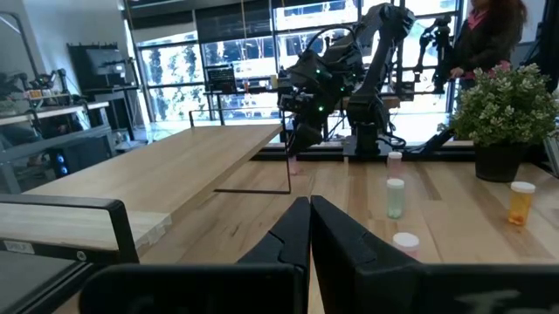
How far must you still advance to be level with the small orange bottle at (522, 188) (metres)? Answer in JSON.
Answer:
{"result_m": 0.269}
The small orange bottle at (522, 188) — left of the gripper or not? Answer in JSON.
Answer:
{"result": false}
